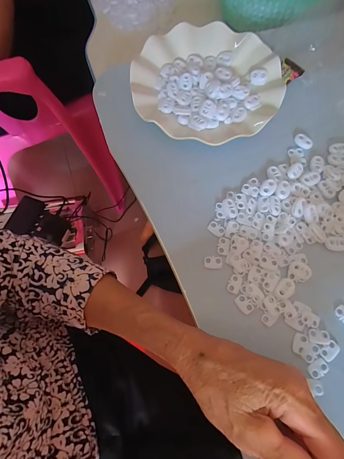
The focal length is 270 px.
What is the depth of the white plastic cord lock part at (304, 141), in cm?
32.5
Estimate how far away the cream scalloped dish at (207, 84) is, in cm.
34.1
